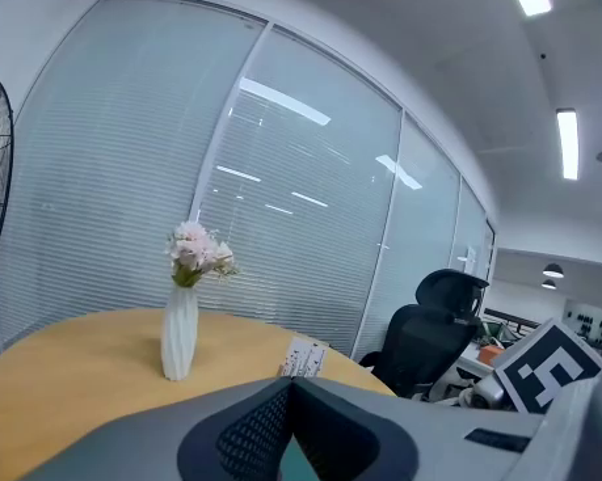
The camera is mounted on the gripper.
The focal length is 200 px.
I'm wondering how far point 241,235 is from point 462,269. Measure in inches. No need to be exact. 98 in
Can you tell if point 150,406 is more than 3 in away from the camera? yes
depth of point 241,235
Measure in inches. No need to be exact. 34 in
